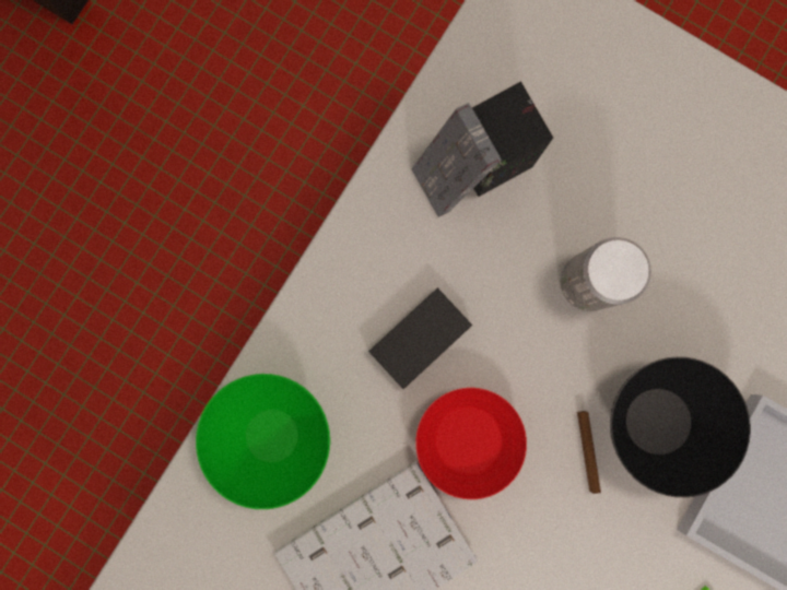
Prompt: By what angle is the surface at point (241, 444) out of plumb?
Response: Approximately 46 degrees.

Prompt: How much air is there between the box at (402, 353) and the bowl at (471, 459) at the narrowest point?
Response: Approximately 34 mm.

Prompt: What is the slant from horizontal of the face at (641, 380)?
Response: Approximately 61 degrees.

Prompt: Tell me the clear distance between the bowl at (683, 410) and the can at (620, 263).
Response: Approximately 66 mm.

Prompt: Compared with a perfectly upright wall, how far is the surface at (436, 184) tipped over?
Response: Approximately 16 degrees.

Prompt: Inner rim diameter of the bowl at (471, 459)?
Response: Approximately 114 mm.

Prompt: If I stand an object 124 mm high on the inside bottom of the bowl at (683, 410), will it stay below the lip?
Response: No.

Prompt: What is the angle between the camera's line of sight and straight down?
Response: Approximately 5 degrees.

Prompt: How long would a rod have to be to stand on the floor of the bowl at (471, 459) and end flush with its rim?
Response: Approximately 32 mm.

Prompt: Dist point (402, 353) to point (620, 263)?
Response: Approximately 247 mm.

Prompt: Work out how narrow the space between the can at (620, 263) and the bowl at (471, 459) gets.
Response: Approximately 130 mm.

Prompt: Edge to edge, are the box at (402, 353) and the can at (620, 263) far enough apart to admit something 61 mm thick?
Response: Yes.

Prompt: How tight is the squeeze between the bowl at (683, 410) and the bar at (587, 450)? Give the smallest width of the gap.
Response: Approximately 26 mm.

